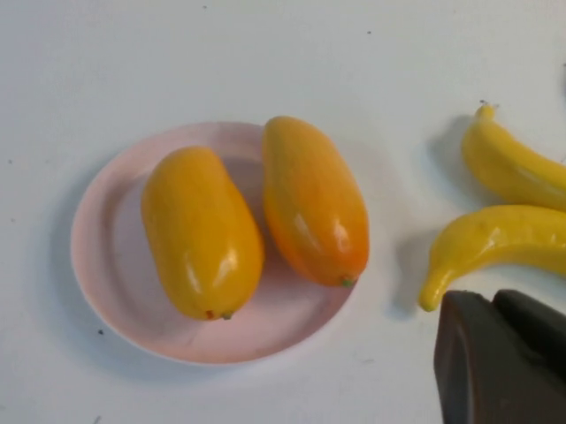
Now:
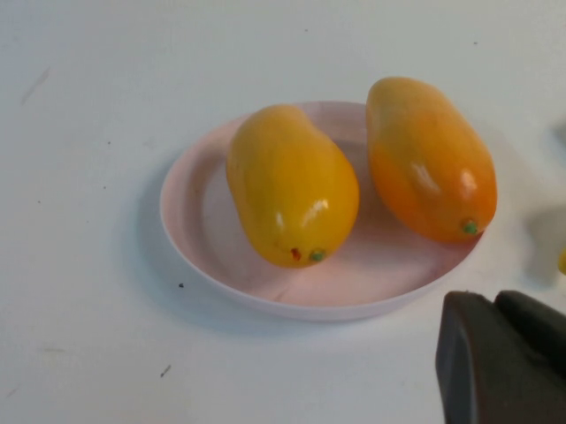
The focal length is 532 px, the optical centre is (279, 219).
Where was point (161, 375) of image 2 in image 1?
out of view
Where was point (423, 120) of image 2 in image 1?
[309, 184]
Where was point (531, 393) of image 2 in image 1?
on the gripper
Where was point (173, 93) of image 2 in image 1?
[71, 93]
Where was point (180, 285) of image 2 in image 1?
[99, 332]
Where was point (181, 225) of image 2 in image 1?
[95, 271]
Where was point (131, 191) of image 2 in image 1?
[40, 223]
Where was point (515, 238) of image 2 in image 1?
[386, 267]
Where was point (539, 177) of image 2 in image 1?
[411, 199]
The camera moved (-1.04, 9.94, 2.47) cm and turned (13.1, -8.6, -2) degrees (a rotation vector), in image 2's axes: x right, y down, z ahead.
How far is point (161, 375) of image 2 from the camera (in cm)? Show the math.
In image 1: out of view, so can't triangulate
Depth by eye ~ 24.0 cm
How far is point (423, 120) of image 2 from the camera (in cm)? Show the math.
In image 1: (309, 184)
Lens distortion: small
Without the rotation = (309, 184) rotated by (-13.1, 8.6, 2) degrees = (391, 310)
Parallax in y = 310 - 120 = 190 px
Pixels from centre = 310 - 219 = 91 px
Depth = (focal length * move down - pixels from centre * move ahead) / parallax = (532 * 9.94 - 91 * 2.47) / 190 = (5288.08 - 224.77) / 190 = 5063.31 / 190 = 26.6 cm
